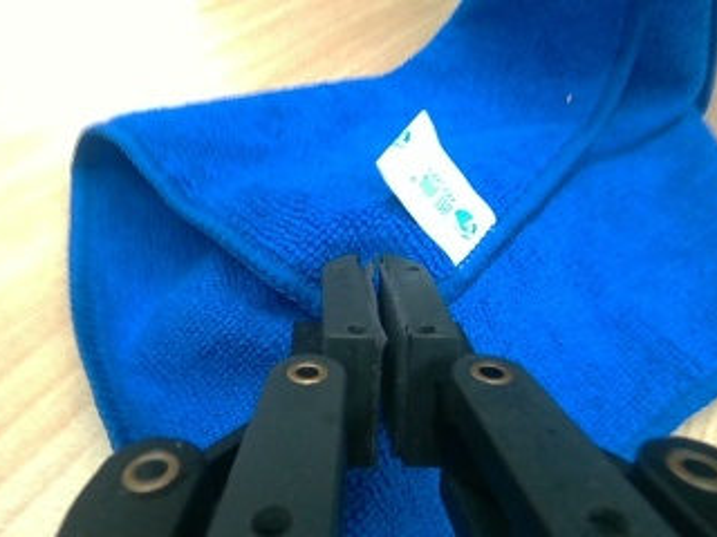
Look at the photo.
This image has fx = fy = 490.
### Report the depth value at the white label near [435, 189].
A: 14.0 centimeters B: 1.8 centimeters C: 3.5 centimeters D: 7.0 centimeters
A

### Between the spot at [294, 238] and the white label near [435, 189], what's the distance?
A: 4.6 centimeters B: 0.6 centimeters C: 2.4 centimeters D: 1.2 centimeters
A

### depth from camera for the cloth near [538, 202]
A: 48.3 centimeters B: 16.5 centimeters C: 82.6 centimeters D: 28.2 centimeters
B

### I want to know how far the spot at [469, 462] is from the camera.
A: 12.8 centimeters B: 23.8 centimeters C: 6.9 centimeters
C

